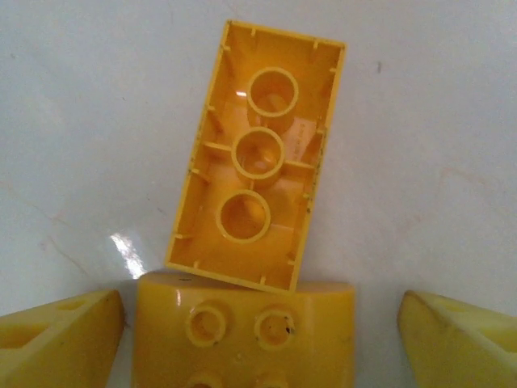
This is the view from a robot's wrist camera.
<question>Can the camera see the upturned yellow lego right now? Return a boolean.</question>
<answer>true</answer>
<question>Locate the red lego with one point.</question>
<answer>This photo doesn't show any red lego.</answer>
